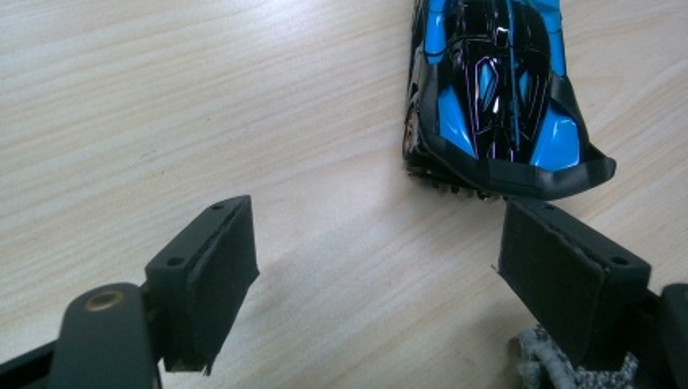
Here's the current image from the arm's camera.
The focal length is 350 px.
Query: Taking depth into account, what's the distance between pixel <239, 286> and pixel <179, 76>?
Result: roughly 11.7 centimeters
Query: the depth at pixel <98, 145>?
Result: roughly 14.5 centimeters
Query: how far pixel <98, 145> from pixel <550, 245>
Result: roughly 16.5 centimeters
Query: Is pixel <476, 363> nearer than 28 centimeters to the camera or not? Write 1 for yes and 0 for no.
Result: 1
